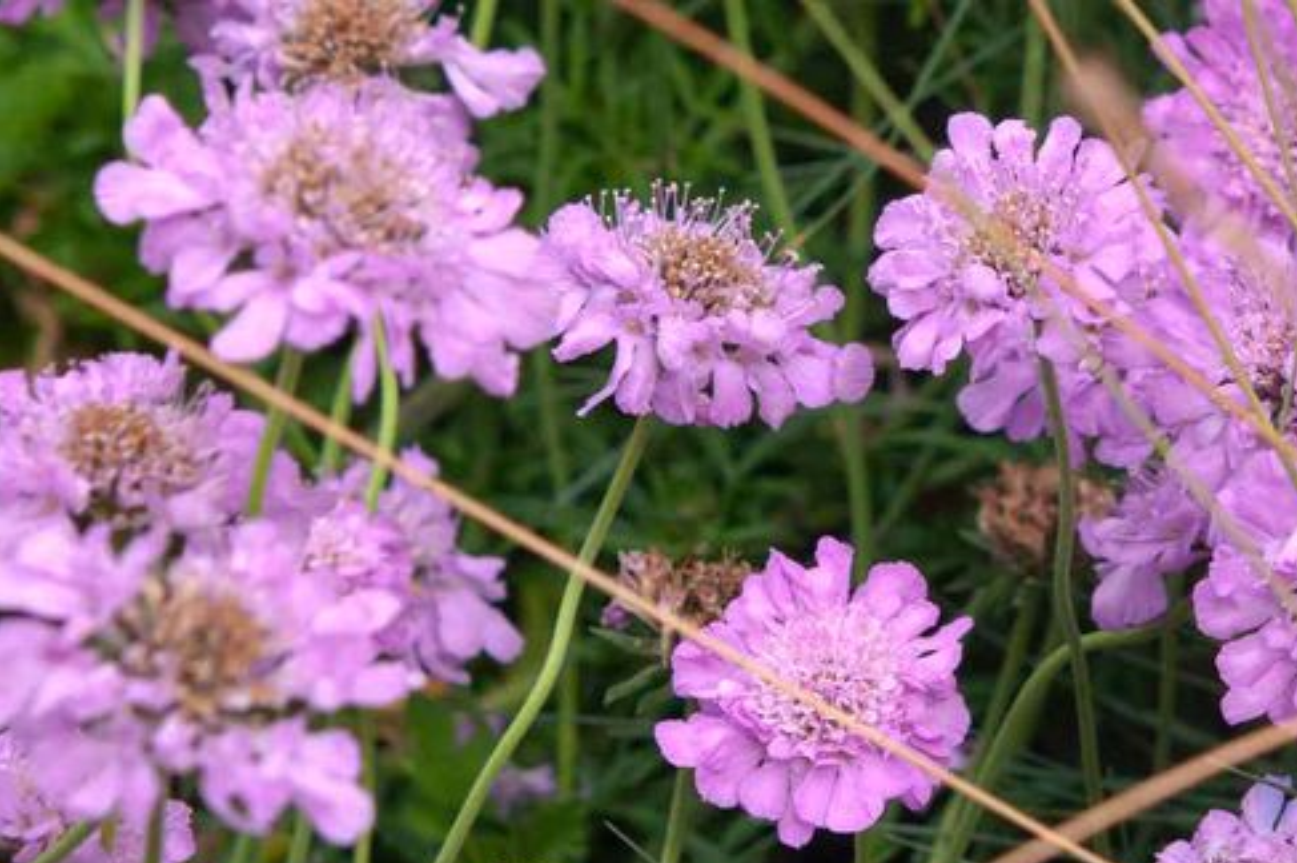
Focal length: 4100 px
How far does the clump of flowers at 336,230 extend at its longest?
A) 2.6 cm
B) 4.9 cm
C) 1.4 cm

B

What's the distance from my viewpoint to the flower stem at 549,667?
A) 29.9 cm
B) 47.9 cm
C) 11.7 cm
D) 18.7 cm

B

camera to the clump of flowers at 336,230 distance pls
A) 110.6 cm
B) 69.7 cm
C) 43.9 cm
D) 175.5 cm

C

